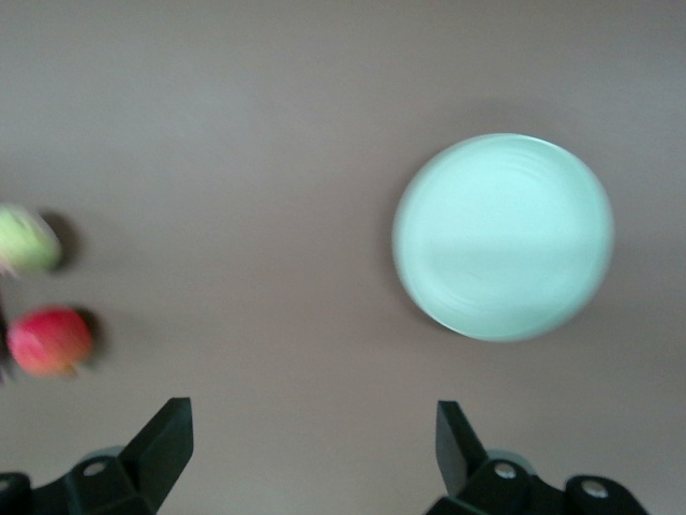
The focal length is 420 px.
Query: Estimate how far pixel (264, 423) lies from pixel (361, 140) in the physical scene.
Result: Approximately 14.7 in
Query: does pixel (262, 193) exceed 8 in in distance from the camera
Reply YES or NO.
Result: YES
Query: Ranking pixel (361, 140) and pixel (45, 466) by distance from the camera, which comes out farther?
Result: Pixel (45, 466)
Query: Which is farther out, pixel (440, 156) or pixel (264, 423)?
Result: Pixel (264, 423)
